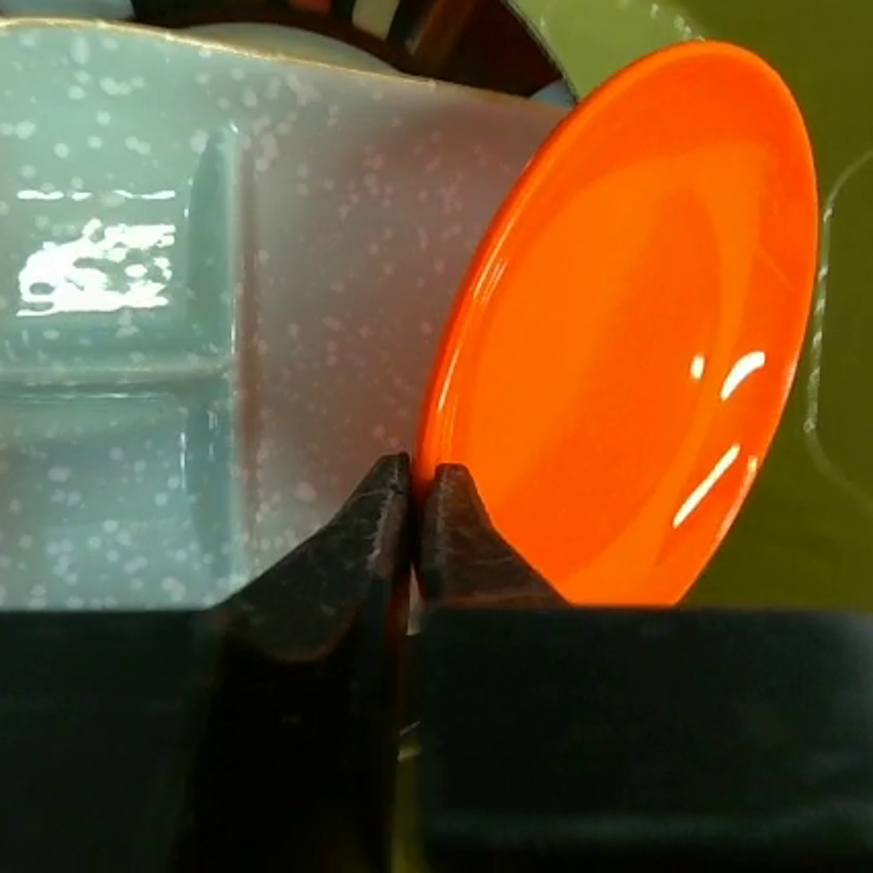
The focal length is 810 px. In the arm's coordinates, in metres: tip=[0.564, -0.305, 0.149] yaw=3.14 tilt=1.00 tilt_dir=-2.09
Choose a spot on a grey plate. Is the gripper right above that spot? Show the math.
Grey plate: pixel (60, 300)
Spot straight below the gripper: (293, 446)
Gap right in the picture ≈ -0.051 m
Gap up in the picture ≈ 0.034 m
Picture right, in the arm's axes = (cos(yaw), sin(yaw)) = (cos(3.14), sin(3.14)) = (-1.000, 0.002)
Picture up, in the arm's axes = (-sin(yaw), cos(yaw)) = (-0.002, -1.000)
Move = gap right × picture right + gap up × picture up = -0.051 × (-1.000, 0.002) + 0.034 × (-0.002, -1.000) = (0.051, -0.034) m
Goal = tip + move = (0.564, -0.305) + (0.051, -0.034) = (0.615, -0.339) m
Length of the move = √(0.051² + (-0.034)²) = 0.061 m
Lined up (within 0.02 m)? 0.061 ≥ 0.02, so no
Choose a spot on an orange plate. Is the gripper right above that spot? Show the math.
Orange plate: pixel (634, 320)
Spot straight below the gripper: (293, 446)
Gap right in the picture ≈ 0.068 m
Gap up in the picture ≈ 0.030 m
Picture right, in the arm's axes = (cos(yaw), sin(yaw)) = (cos(3.14), sin(3.14)) = (-1.000, 0.002)
Picture up, in the arm's axes = (-sin(yaw), cos(yaw)) = (-0.002, -1.000)
Move = gap right × picture right + gap up × picture up = 0.068 × (-1.000, 0.002) + 0.030 × (-0.002, -1.000) = (-0.068, -0.030) m
Goal = tip + move = (0.564, -0.305) + (-0.068, -0.030) = (0.496, -0.335) m
Length of the move = √((-0.068)² + (-0.030)²) = 0.074 m
Lined up (within 0.02 m)? 0.074 ≥ 0.02, so no
